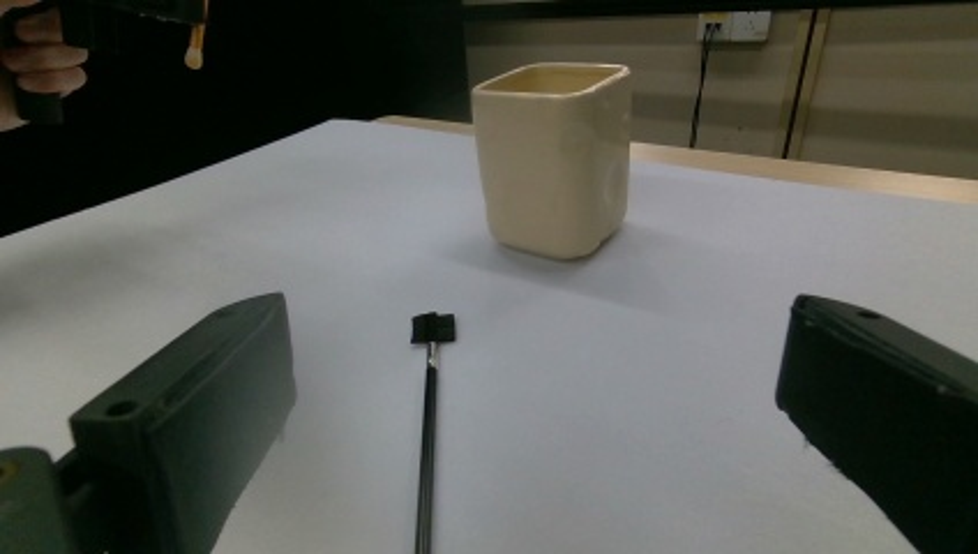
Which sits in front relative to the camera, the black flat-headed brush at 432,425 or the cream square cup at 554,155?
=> The black flat-headed brush
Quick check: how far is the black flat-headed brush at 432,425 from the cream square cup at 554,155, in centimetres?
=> Approx. 16.5 centimetres
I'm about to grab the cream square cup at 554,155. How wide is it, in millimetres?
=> Approx. 98 millimetres
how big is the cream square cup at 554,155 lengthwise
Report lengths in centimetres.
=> Approx. 13.7 centimetres
